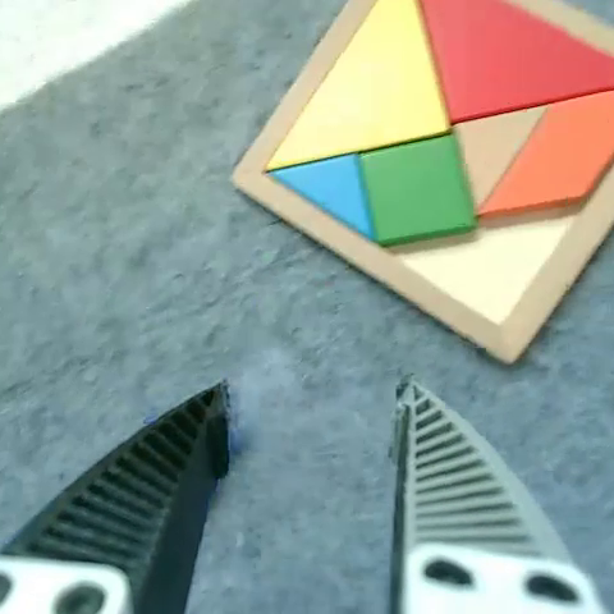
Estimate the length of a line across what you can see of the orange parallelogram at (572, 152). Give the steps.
Physical size ≈ 2.7 cm
Edge pixels: (534, 126), (602, 174)
Size in pixels = √((602 - 534)² + (174 - 126)²) = 83 px
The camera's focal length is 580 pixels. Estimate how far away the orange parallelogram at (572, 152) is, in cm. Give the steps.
Depth = focal length · physical size / size in pixels = 580 · 2.7 / 83 = 18.9 cm
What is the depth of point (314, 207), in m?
0.214
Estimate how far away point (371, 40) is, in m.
0.213
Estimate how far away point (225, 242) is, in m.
0.230
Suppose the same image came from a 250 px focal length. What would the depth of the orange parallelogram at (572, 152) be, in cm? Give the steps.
Depth = focal length · physical size / size in pixels = 250 · 2.7 / 83 = 8.1 cm
